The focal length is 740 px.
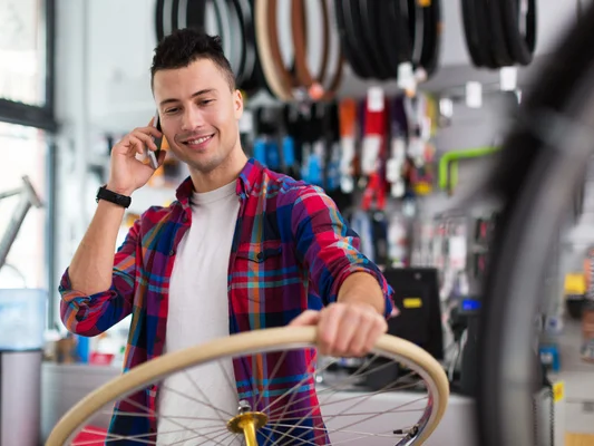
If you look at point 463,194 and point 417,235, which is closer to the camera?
point 463,194

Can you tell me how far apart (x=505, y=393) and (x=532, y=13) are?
388 centimetres

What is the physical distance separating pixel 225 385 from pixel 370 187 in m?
3.25

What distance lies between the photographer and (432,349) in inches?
121

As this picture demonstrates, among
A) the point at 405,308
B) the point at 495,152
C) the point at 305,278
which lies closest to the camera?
the point at 495,152

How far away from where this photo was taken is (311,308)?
1509 mm

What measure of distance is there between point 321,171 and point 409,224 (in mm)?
663

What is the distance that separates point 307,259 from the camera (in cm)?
133

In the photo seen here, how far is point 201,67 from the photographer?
1522 millimetres

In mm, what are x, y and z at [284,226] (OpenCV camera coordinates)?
(-24, 8, 1458)

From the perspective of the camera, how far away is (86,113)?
580 centimetres

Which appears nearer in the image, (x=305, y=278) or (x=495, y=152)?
(x=495, y=152)

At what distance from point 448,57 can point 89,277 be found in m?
3.73

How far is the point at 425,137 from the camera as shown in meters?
4.45

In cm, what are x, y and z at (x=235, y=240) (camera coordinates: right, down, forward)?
(-12, 4, 150)

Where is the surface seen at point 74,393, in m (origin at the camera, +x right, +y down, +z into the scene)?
(-1.12, 0.86, 3.72)

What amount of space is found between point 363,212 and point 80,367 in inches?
78.6

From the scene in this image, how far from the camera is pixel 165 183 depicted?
521cm

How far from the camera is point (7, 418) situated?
3384 millimetres

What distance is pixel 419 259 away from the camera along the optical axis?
182 inches

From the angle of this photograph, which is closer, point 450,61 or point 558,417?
point 558,417

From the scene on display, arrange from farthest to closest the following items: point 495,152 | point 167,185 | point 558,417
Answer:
point 167,185, point 558,417, point 495,152

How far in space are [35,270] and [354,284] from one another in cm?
508
